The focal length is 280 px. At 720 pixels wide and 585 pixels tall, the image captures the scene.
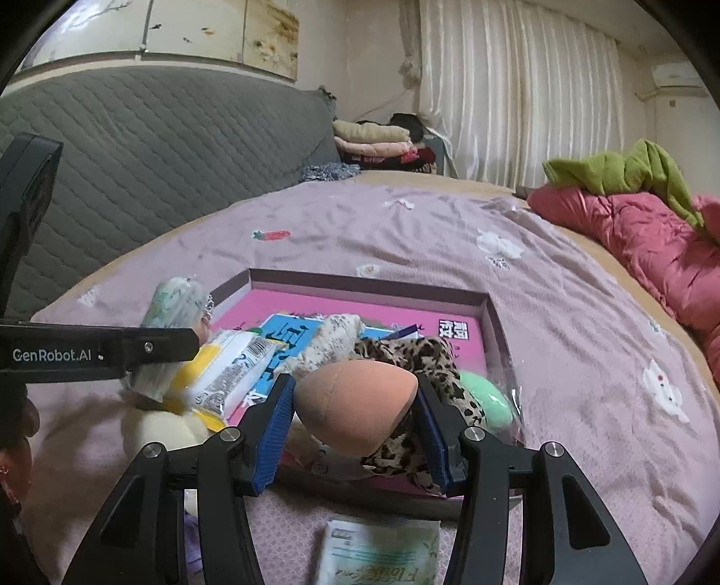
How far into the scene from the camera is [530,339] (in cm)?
24.3

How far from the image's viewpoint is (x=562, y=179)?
650 millimetres

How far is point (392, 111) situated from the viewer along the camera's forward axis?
2.175 metres

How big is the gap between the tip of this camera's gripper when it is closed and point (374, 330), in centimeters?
14.8

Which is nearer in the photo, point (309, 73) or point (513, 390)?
point (513, 390)

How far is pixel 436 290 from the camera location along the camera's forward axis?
29.6 cm

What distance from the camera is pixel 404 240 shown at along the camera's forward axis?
470mm

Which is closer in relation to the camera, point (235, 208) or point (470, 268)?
point (470, 268)

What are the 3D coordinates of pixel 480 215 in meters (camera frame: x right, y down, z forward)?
(0.319, -0.236, 0.627)

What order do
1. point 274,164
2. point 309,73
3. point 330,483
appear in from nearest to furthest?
point 330,483 < point 274,164 < point 309,73

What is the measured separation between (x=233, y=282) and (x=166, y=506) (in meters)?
0.309

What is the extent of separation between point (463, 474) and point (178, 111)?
974 millimetres

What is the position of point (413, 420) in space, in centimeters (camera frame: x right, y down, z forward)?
(2.3, 4.4, 10.0)

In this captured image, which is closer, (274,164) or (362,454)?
(362,454)

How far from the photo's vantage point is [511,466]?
6.2cm

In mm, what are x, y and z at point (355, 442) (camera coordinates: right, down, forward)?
(0, 46, 87)

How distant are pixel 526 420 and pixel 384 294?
0.661ft

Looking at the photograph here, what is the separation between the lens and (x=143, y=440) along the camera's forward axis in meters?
0.107

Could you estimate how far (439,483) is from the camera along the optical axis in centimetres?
6.5

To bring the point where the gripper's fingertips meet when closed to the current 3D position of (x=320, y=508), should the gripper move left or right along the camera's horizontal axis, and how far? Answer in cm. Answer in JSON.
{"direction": "left", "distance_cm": 2.0}

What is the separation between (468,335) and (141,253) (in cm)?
62.9

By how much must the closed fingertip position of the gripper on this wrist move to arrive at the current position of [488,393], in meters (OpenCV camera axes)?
(0.076, 0.013, 0.014)

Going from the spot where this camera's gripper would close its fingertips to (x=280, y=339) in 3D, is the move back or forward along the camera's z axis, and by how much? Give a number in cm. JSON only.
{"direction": "forward", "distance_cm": 13.5}

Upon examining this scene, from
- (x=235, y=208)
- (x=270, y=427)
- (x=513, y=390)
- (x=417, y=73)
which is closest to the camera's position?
(x=270, y=427)

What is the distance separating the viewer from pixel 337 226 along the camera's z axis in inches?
20.83

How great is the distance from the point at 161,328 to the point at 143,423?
59 millimetres

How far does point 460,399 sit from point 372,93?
2.910 m
